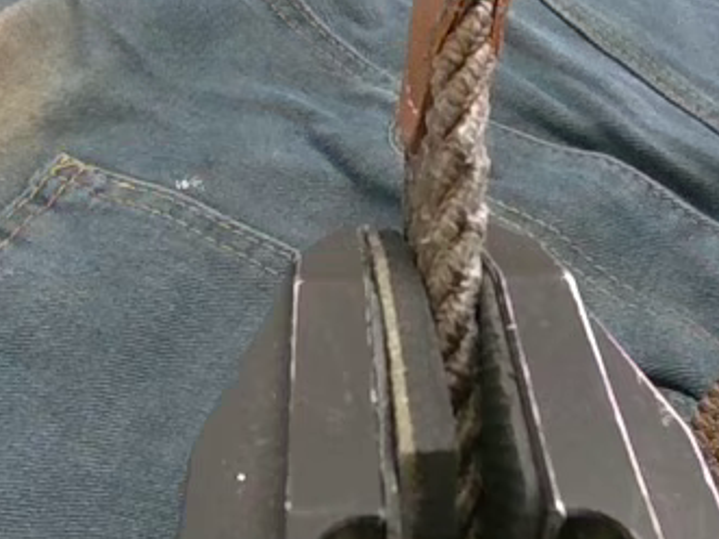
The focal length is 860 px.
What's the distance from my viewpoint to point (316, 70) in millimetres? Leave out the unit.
288

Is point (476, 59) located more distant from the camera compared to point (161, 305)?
no

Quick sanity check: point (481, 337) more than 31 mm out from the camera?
yes

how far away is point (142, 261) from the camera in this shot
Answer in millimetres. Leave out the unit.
233

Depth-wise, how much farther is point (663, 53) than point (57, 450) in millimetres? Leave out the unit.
114

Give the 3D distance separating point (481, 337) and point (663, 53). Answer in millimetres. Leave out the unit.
275

